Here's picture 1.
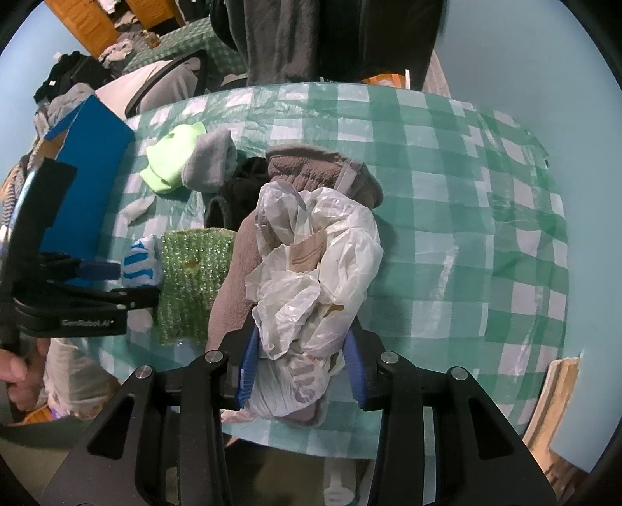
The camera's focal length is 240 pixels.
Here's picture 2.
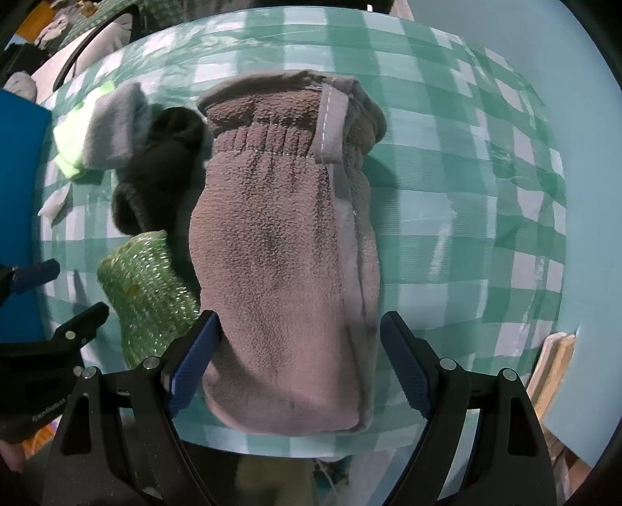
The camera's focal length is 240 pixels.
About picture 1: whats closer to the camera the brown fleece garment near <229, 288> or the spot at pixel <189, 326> brown fleece garment near <229, 288>
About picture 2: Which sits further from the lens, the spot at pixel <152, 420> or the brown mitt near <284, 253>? brown mitt near <284, 253>
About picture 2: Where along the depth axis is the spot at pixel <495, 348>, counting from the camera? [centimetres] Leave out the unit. 13.7
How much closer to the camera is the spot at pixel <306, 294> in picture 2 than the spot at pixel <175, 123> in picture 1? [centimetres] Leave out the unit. 15.8
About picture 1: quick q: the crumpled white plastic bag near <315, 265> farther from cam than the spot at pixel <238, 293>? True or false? false
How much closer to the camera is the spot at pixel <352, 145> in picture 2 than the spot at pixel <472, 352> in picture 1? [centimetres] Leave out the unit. 5.1
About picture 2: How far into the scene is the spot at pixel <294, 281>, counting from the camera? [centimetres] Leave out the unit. 10.1
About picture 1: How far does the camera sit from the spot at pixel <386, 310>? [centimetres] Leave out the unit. 17.4
